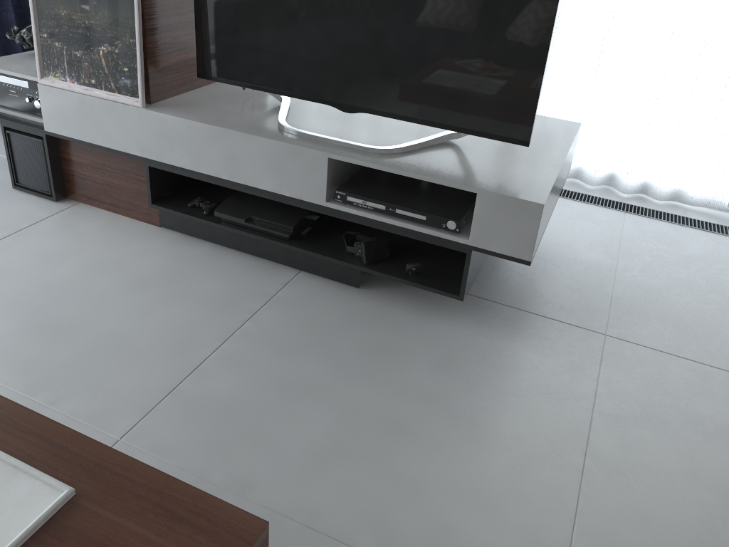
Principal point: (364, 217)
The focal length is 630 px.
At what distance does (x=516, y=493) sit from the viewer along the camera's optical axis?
149 cm

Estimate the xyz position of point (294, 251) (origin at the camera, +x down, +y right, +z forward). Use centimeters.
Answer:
(12, -25, 227)

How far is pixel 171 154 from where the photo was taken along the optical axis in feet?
7.39

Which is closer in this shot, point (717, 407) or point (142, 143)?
point (717, 407)

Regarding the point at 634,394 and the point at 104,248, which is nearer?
the point at 634,394

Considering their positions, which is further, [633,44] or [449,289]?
[633,44]

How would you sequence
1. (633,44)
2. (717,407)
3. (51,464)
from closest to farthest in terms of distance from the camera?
1. (51,464)
2. (717,407)
3. (633,44)

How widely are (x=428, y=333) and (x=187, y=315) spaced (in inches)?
30.4

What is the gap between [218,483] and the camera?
145 centimetres

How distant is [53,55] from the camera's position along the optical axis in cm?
233

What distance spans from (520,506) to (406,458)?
0.94ft

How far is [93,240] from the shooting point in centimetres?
237

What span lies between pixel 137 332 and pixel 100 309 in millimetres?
184

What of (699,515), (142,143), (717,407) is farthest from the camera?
(142,143)

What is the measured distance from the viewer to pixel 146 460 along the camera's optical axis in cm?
149

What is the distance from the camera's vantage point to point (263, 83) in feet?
7.29

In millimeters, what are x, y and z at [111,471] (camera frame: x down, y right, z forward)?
(425, -423, 1050)

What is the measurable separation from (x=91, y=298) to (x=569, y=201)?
7.07 feet

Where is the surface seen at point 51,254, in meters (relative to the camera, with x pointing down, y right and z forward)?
(0.13, -1.13, 2.26)

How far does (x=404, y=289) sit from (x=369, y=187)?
413 mm

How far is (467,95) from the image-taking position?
6.35 ft

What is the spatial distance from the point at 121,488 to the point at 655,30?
2.84m

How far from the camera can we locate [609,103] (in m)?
3.04
